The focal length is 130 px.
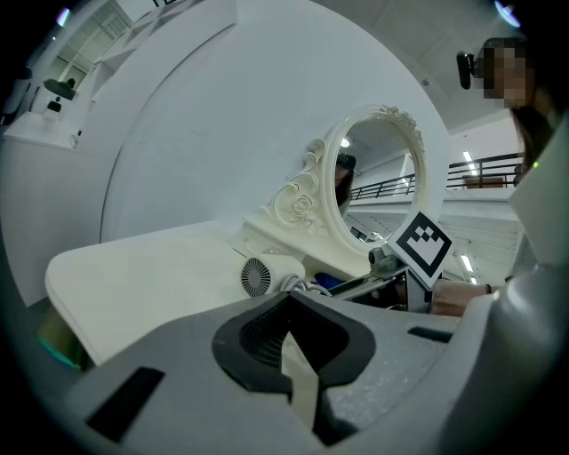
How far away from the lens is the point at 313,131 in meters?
0.413

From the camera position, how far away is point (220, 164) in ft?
1.344

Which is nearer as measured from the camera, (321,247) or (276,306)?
(276,306)

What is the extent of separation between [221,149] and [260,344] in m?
0.521

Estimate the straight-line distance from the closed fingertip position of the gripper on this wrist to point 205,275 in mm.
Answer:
168

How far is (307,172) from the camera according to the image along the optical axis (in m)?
0.412

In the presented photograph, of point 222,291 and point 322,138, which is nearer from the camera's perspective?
point 222,291

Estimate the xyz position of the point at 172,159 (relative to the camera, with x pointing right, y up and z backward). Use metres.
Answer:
(-0.428, 0.256, -0.390)

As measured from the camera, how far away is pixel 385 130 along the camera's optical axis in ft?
1.493

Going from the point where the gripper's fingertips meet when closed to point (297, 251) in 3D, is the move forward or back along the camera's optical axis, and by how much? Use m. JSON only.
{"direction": "forward", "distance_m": 0.206}

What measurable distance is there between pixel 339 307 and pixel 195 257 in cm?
24.7

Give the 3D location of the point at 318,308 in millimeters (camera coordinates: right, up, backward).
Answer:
(21, -52, -76)

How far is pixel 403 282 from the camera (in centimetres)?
11.0

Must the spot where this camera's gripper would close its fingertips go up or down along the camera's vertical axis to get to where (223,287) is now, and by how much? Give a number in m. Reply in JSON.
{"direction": "down", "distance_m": 0.046}

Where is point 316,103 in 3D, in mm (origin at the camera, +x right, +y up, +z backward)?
(115, 467, -396)

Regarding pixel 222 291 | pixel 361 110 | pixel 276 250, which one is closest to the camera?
pixel 222 291

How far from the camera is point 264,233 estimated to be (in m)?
0.298

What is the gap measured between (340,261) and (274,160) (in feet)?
1.370

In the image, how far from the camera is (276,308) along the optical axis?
0.283 ft

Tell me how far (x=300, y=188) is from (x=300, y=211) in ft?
0.252

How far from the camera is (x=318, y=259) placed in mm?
322

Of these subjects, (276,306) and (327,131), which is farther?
(327,131)

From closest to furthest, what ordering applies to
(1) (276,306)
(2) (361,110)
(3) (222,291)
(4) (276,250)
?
(1) (276,306)
(3) (222,291)
(4) (276,250)
(2) (361,110)

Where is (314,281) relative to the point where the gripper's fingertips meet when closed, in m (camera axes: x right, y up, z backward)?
(0.082, -0.118, -0.288)

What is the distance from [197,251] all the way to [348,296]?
10.57 inches

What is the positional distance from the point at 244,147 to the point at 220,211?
0.234 meters

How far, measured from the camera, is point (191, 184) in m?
0.409
